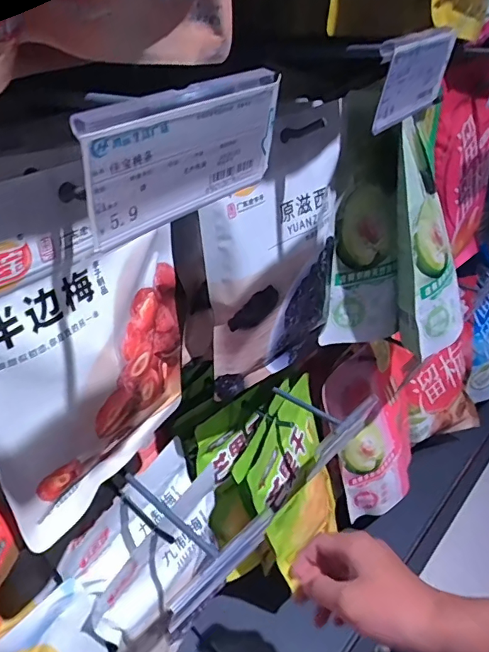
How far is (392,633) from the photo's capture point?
1.091ft

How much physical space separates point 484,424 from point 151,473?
2.066ft

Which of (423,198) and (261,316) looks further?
(423,198)

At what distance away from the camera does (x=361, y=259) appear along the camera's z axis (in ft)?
1.603

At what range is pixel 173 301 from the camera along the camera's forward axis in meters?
0.353

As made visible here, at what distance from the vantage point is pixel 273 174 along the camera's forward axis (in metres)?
0.344

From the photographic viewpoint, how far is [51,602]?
376mm

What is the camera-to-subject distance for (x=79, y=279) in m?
0.270

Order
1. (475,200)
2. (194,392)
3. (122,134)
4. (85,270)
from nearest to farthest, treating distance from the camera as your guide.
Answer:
(122,134) < (85,270) < (194,392) < (475,200)

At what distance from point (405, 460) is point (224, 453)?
32.1cm

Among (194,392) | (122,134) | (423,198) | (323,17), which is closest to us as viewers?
(122,134)

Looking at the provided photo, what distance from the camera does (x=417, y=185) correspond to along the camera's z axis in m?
0.418

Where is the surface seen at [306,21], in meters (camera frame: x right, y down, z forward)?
(0.048, -0.236, 0.376)

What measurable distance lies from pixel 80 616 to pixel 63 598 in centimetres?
2.6

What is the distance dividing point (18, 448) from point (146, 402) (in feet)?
0.321

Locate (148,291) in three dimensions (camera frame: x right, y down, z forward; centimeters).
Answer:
(-6.3, -2.3, 32.1)

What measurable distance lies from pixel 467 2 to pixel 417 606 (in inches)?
17.19

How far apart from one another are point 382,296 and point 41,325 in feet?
1.182

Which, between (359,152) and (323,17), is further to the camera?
(359,152)

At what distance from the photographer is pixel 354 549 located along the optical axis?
0.380 metres

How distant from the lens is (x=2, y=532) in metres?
0.291

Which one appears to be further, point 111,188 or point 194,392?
point 194,392

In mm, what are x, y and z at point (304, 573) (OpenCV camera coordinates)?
(51, 210, 412)
